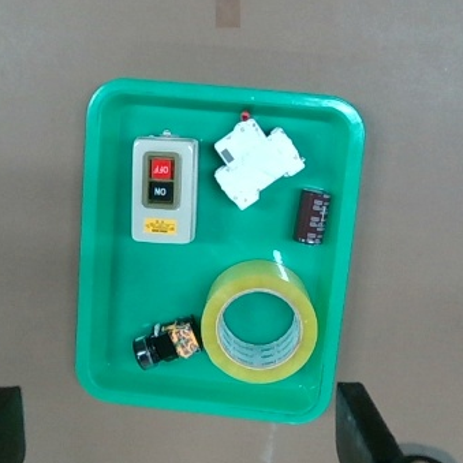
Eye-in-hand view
Query: gripper has to go right for the small component at pixel x=176, y=339? True or false?
Result: false
Query: What lateral offset separates the green tray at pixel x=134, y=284 from the gripper's fingertips?
Result: 8 cm left
Query: From the wrist camera view, how far is the tape at pixel x=253, y=362 from the fingertips?
Result: 37 cm
Query: What distance along the pointing axis separates the jaws from the small component at pixel x=176, y=339?
Result: 36 cm
Query: Quick check: fingertips to the green tray, along the approach axis, how far?
Result: 39 cm
